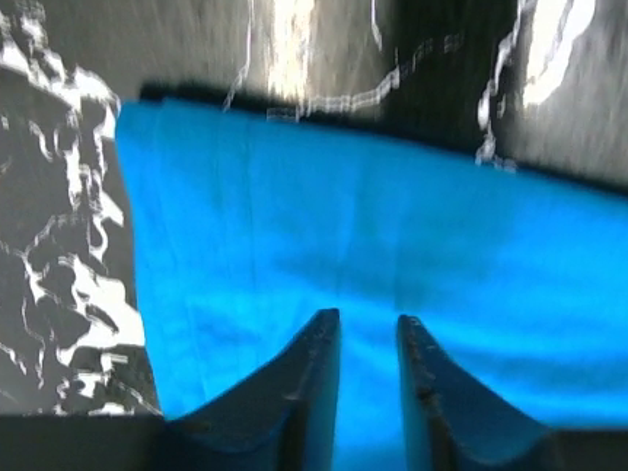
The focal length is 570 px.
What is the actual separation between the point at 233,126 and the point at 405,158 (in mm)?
41

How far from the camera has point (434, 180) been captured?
0.13m

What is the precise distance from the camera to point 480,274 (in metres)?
0.14

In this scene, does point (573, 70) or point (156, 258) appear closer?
point (573, 70)

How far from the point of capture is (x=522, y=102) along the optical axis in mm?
119

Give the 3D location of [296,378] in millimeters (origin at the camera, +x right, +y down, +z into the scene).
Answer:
(-3, 24, 96)

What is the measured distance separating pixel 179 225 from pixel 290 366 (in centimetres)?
6.6

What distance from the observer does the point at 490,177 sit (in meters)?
0.13

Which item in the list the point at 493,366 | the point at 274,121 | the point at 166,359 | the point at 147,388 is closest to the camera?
the point at 274,121

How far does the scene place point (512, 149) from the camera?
126mm

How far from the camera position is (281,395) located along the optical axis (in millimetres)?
88

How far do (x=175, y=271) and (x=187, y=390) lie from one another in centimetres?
5.6

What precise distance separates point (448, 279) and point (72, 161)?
0.10m

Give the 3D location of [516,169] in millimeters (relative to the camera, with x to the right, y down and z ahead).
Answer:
(47, -15, 129)

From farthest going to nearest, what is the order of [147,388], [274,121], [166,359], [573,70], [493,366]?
1. [147,388]
2. [166,359]
3. [493,366]
4. [274,121]
5. [573,70]

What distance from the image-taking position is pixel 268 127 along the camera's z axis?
135mm

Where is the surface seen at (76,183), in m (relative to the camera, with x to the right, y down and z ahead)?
(-0.063, -0.014, 0.160)

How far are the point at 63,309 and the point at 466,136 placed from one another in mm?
146

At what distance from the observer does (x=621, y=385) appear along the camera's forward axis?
15.6 cm

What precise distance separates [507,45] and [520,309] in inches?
2.79

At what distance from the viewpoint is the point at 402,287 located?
0.500ft

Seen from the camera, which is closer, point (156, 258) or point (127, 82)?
point (127, 82)

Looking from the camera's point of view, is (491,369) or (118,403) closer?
(491,369)
